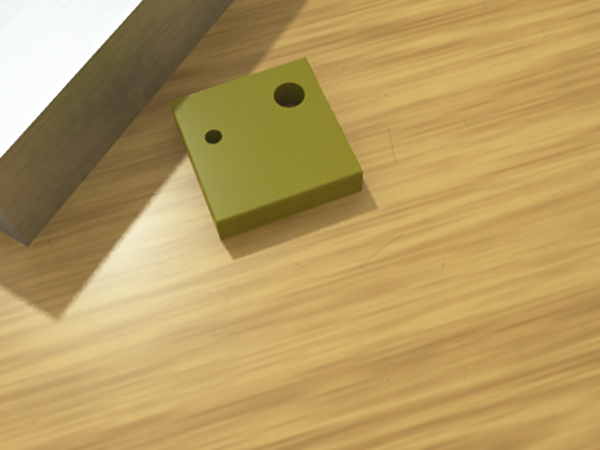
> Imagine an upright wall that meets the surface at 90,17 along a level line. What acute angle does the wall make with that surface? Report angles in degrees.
90
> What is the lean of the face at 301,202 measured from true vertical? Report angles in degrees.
0
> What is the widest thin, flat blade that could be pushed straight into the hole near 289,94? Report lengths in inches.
0.5
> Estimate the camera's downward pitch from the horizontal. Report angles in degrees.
61
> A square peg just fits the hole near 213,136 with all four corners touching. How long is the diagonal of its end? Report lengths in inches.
0.3
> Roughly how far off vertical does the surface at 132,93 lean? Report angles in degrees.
0
